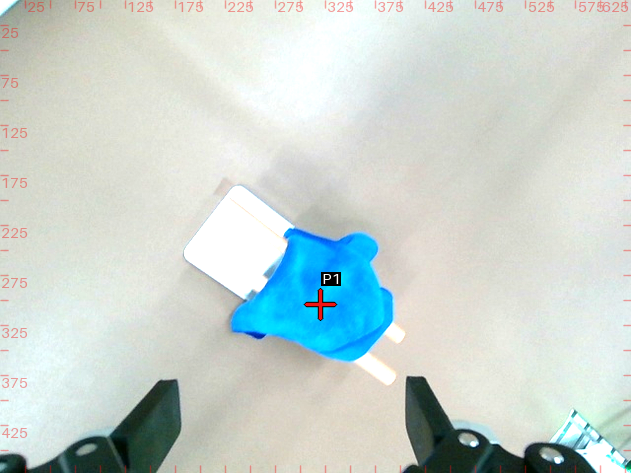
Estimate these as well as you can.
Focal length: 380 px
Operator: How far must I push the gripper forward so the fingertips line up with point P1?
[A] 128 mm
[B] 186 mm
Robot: B
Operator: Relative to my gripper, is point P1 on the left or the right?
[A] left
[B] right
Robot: B
